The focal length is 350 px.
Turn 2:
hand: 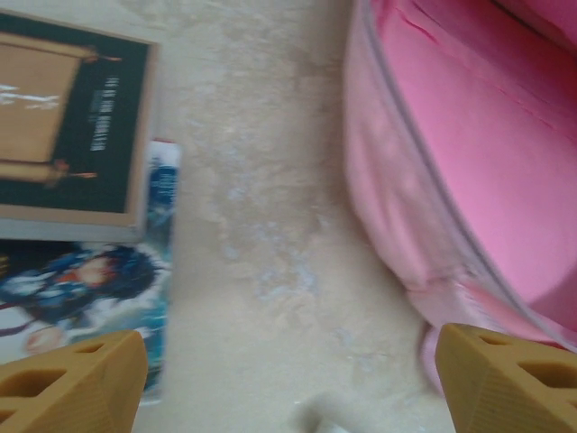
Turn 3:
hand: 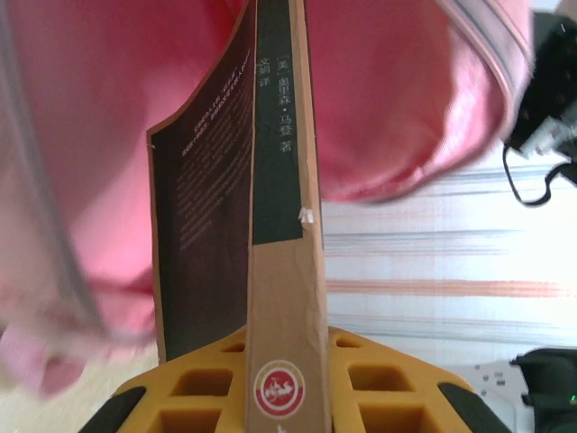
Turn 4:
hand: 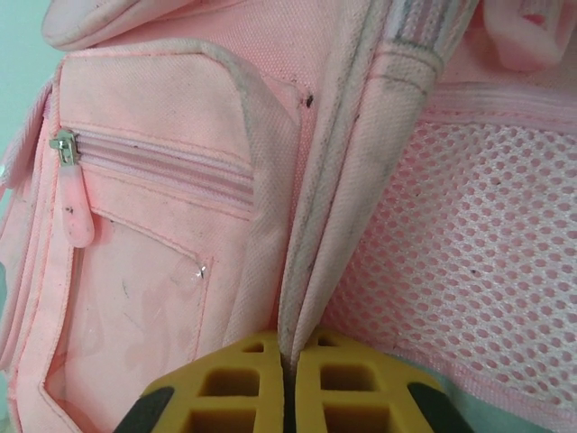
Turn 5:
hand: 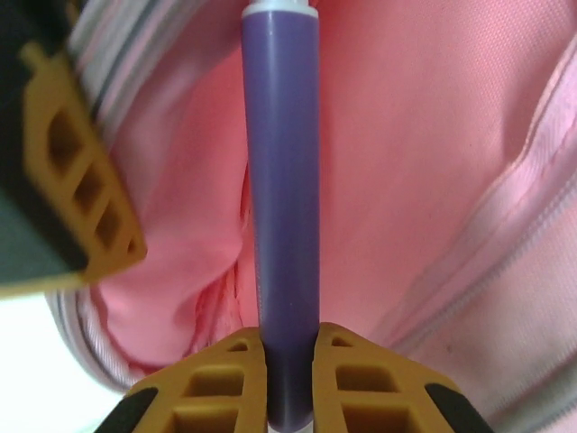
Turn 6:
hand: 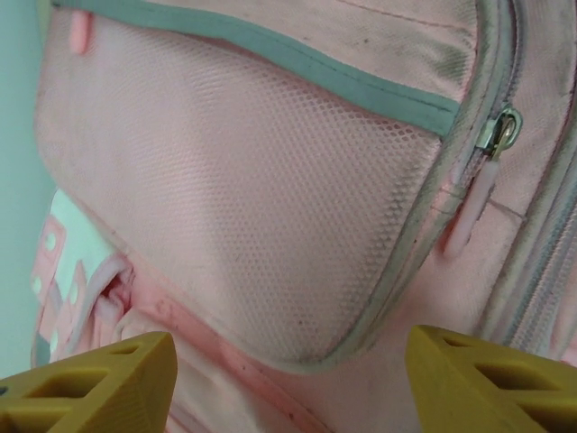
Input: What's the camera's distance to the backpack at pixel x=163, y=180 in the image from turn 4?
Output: The distance between the lens and the backpack at pixel x=163, y=180 in the image from turn 4 is 12.0 cm.
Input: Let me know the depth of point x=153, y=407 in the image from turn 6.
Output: In camera coordinates, point x=153, y=407 in the image from turn 6 has a depth of 8.0 cm.
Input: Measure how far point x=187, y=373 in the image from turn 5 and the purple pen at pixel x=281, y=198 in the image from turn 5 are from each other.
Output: Taking depth into account, point x=187, y=373 in the image from turn 5 and the purple pen at pixel x=281, y=198 in the image from turn 5 are 3.9 cm apart.
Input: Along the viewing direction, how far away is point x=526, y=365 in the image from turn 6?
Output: The camera is separated from point x=526, y=365 in the image from turn 6 by 6.9 cm.
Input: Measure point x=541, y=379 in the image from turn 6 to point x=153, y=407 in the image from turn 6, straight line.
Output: Measured in 3D, the distance from point x=541, y=379 in the image from turn 6 to point x=153, y=407 in the image from turn 6 is 8.1 cm.
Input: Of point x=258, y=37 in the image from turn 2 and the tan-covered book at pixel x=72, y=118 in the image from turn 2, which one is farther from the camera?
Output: Comparing how far the tan-covered book at pixel x=72, y=118 in the image from turn 2 and point x=258, y=37 in the image from turn 2 are from the camera, the farther is point x=258, y=37 in the image from turn 2.
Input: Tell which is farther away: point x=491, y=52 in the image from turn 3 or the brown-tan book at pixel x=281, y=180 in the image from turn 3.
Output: Depth comparison of point x=491, y=52 in the image from turn 3 and the brown-tan book at pixel x=281, y=180 in the image from turn 3: the farther is point x=491, y=52 in the image from turn 3.
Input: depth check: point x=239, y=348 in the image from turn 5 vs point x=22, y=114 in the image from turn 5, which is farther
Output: Comparing point x=22, y=114 in the image from turn 5 and point x=239, y=348 in the image from turn 5, the more distant object is point x=239, y=348 in the image from turn 5.
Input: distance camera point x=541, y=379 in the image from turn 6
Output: Seen from the camera, point x=541, y=379 in the image from turn 6 lies at a depth of 6.6 cm.
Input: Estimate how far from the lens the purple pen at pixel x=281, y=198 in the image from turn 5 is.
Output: The camera sees the purple pen at pixel x=281, y=198 in the image from turn 5 at a depth of 7.3 cm.
